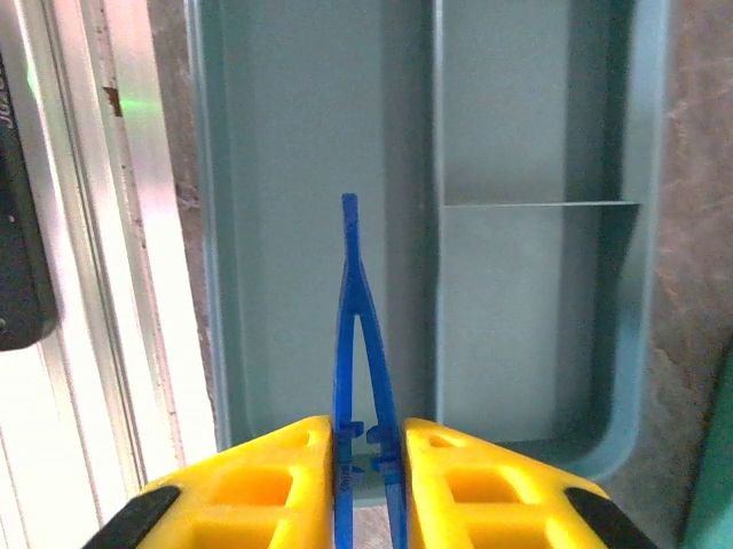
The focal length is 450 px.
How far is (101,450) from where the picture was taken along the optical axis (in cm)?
17.4

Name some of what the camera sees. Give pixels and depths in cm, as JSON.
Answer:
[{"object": "teal tray", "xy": [538, 286], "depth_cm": 18.5}]

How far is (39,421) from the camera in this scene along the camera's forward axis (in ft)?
0.564

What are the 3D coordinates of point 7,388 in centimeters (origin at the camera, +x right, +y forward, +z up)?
(-13.9, 16.9, -4.5)

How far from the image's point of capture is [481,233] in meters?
0.179

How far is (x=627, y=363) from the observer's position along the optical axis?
0.552 feet

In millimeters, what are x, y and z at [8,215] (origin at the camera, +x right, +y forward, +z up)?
(-127, 156, 19)

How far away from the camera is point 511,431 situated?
0.194 m

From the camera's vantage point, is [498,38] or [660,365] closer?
[498,38]

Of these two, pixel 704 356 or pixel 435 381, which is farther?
pixel 704 356

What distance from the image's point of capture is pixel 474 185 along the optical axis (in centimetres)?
17.7

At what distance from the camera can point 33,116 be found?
15.7 cm

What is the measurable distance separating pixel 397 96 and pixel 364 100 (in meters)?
0.013

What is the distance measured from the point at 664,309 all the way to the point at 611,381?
47 millimetres

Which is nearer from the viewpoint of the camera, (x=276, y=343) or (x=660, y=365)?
(x=276, y=343)

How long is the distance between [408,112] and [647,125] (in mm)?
85

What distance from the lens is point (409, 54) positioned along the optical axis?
0.166 m

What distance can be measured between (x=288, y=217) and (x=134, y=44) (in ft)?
0.266
